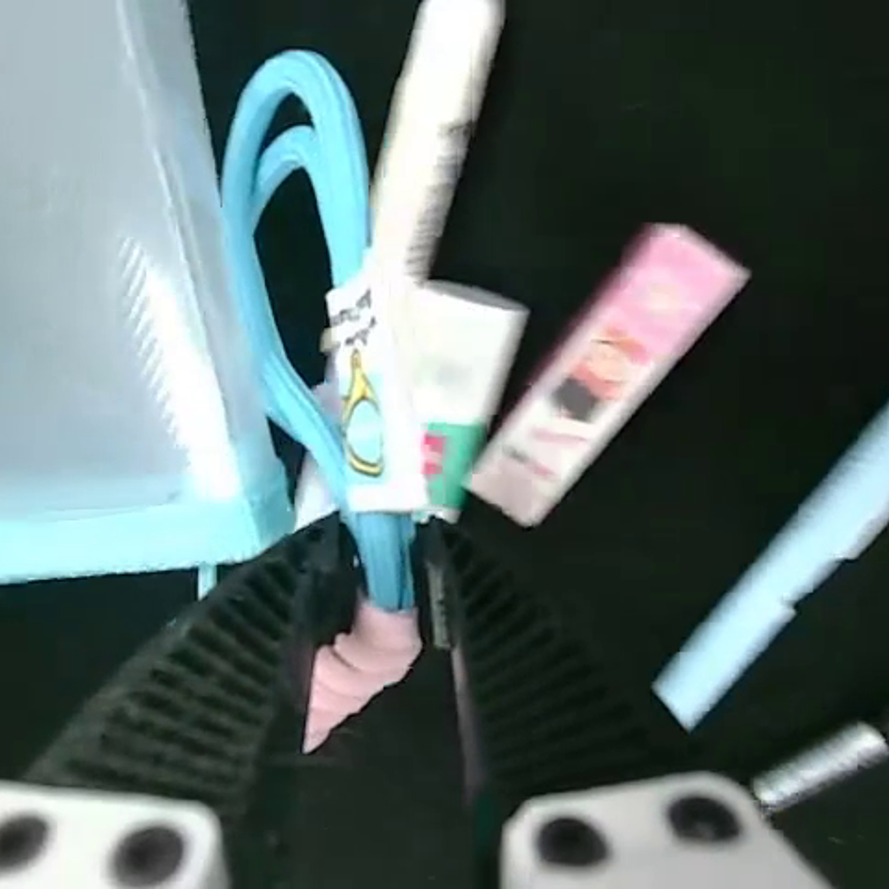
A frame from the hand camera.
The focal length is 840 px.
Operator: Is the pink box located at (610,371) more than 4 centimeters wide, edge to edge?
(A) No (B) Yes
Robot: (A)
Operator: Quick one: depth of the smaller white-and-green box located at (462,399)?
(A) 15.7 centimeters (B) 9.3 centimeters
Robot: (A)
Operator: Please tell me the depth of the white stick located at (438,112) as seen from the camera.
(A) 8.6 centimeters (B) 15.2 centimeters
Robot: (B)
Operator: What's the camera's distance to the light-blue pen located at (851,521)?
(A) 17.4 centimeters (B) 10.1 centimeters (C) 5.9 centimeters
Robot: (A)
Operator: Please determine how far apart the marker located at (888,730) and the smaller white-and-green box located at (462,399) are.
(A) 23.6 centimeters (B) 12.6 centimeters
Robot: (B)
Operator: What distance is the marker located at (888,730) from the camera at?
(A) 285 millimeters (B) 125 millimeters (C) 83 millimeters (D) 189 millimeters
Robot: (D)
